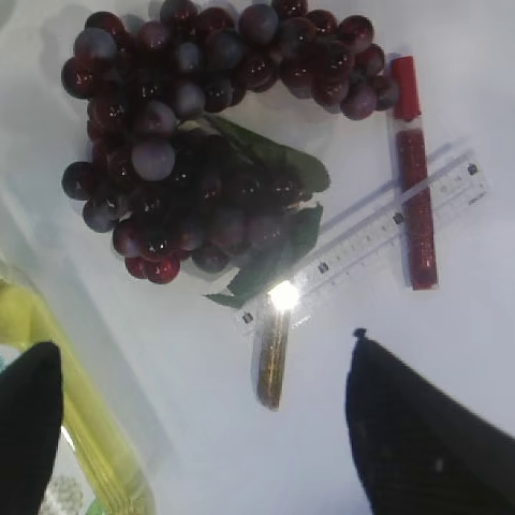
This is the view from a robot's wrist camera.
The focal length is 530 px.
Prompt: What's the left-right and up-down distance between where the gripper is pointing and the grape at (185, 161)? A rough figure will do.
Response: Left 1 cm, up 2 cm

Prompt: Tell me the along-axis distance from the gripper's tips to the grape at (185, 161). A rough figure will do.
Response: 13 cm

